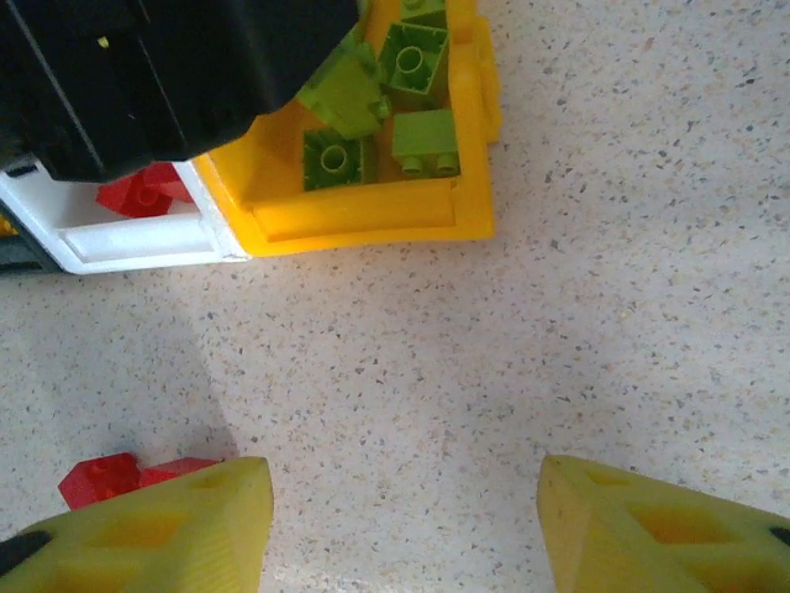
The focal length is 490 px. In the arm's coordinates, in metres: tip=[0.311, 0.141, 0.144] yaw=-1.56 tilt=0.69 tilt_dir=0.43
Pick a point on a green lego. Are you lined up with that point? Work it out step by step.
Green lego: at (336, 161)
Where the gripper would land, going straight down: (496, 424)
Offset right in the image ≈ -0.072 m
Offset up in the image ≈ 0.128 m
Image right, in the arm's axes = (cos(yaw), sin(yaw)) = (cos(-1.56), sin(-1.56)) = (0.011, -1.000)
Image up, in the arm's axes = (-sin(yaw), cos(yaw)) = (1.000, 0.011)
Move = offset right · image right + offset up · image up = -0.072 · (0.011, -1.000) + 0.128 · (1.000, 0.011) = (0.127, 0.073) m
Goal = tip + move = (0.311, 0.141) + (0.127, 0.073) = (0.438, 0.214) m
Length of the move = √(0.127² + 0.073²) = 0.146 m
Lined up (within 0.02 m)? 0.146 ≥ 0.02, so no
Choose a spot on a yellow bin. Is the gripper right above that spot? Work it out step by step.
Yellow bin: at (251, 176)
Where the gripper would land, going straight down: (496, 424)
Offset right in the image ≈ -0.100 m
Offset up in the image ≈ 0.112 m
Image right, in the arm's axes = (cos(yaw), sin(yaw)) = (cos(-1.56), sin(-1.56)) = (0.011, -1.000)
Image up, in the arm's axes = (-sin(yaw), cos(yaw)) = (1.000, 0.011)
Move = offset right · image right + offset up · image up = -0.100 · (0.011, -1.000) + 0.112 · (1.000, 0.011) = (0.111, 0.101) m
Goal = tip + move = (0.311, 0.141) + (0.111, 0.101) = (0.422, 0.242) m
Length of the move = √(0.111² + 0.101²) = 0.150 m
Lined up (within 0.02 m)? 0.150 ≥ 0.02, so no
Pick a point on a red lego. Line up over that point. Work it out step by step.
Red lego: at (103, 478)
Where the gripper would land, going straight down: (496, 424)
Offset right in the image ≈ -0.206 m
Offset up in the image ≈ -0.032 m
Image right, in the arm's axes = (cos(yaw), sin(yaw)) = (cos(-1.56), sin(-1.56)) = (0.011, -1.000)
Image up, in the arm's axes = (-sin(yaw), cos(yaw)) = (1.000, 0.011)
Move = offset right · image right + offset up · image up = -0.206 · (0.011, -1.000) + (-0.032) · (1.000, 0.011) = (-0.034, 0.206) m
Goal = tip + move = (0.311, 0.141) + (-0.034, 0.206) = (0.277, 0.347) m
Length of the move = √((-0.034)² + 0.206²) = 0.209 m
Lined up to begin with (within 0.02 m)? 0.209 ≥ 0.02, so no
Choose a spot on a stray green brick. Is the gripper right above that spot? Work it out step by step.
Stray green brick: at (415, 50)
Where the gripper would land, going straight down: (496, 424)
Offset right in the image ≈ -0.026 m
Offset up in the image ≈ 0.170 m
Image right, in the arm's axes = (cos(yaw), sin(yaw)) = (cos(-1.56), sin(-1.56)) = (0.011, -1.000)
Image up, in the arm's axes = (-sin(yaw), cos(yaw)) = (1.000, 0.011)
Move = offset right · image right + offset up · image up = -0.026 · (0.011, -1.000) + 0.170 · (1.000, 0.011) = (0.170, 0.028) m
Goal = tip + move = (0.311, 0.141) + (0.170, 0.028) = (0.481, 0.169) m
Length of the move = √(0.170² + 0.028²) = 0.172 m
Lined up (within 0.02 m)? 0.172 ≥ 0.02, so no
